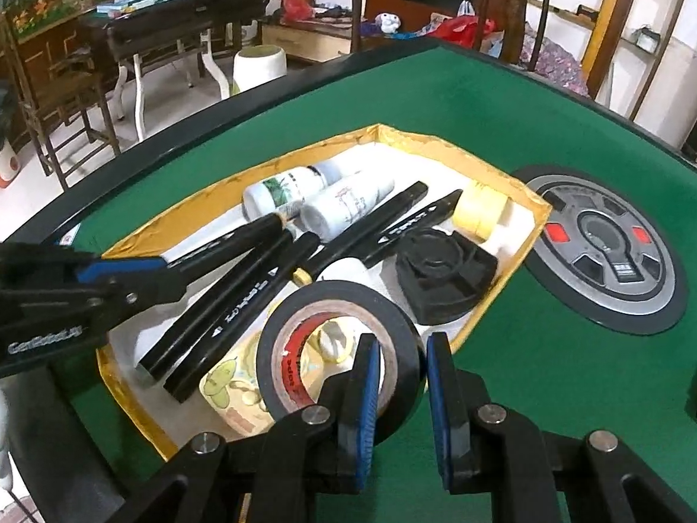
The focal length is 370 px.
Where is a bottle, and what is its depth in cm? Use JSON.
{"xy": [351, 198], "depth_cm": 25.6}
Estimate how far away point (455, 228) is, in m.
0.287
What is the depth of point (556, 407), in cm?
20.1
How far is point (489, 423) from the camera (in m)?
0.075
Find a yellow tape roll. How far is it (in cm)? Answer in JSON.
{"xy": [479, 209], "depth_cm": 26.8}
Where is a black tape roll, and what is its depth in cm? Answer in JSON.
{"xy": [308, 308], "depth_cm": 12.7}
